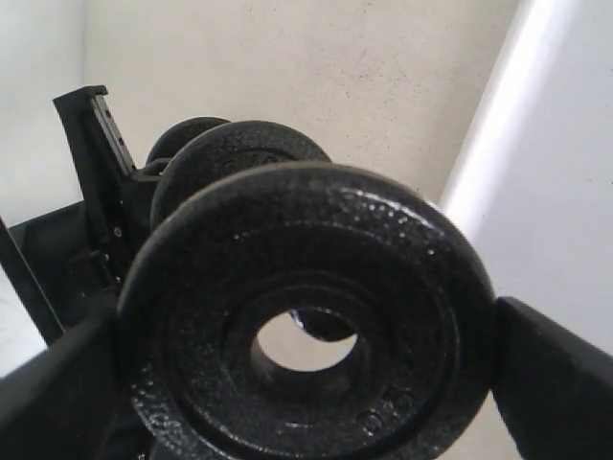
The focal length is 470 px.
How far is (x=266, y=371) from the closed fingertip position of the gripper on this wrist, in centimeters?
3.7

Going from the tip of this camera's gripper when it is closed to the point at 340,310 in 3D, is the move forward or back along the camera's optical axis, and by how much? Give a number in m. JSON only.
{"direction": "back", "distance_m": 0.018}

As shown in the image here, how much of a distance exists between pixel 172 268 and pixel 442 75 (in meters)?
0.19

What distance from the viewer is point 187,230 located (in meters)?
0.10

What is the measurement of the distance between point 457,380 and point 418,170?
16.8cm

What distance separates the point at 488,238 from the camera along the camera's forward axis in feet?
0.75

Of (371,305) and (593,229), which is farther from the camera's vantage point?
(593,229)

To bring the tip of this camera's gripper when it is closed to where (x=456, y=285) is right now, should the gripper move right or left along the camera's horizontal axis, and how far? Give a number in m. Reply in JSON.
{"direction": "right", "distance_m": 0.031}

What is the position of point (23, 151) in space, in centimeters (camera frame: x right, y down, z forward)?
(-46.4, -9.6, 78.6)

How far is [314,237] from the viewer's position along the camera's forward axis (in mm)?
99

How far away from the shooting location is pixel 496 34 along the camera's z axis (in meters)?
0.22

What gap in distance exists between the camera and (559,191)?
200 mm

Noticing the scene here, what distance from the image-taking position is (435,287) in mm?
101

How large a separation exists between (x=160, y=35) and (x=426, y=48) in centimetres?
38.5

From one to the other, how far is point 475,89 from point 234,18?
9.88 inches

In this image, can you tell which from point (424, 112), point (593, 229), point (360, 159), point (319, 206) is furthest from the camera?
point (360, 159)

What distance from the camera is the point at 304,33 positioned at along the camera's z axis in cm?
33.2

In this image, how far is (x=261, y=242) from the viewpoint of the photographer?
0.10 metres

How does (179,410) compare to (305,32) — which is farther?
(305,32)

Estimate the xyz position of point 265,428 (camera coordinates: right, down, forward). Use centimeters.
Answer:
(-0.5, 3.0, 6.6)

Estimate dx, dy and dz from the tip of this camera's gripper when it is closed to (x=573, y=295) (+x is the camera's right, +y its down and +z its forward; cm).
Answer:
(11.0, 0.2, 7.8)

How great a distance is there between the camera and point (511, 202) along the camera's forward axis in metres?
0.22

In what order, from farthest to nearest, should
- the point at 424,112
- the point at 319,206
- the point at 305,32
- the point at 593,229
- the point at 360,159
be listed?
1. the point at 305,32
2. the point at 360,159
3. the point at 424,112
4. the point at 593,229
5. the point at 319,206

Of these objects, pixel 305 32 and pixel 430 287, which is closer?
pixel 430 287

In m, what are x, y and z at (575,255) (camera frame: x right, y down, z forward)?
(0.112, 0.019, 0.197)

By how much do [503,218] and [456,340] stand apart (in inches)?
5.28

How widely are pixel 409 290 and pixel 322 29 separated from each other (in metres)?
0.26
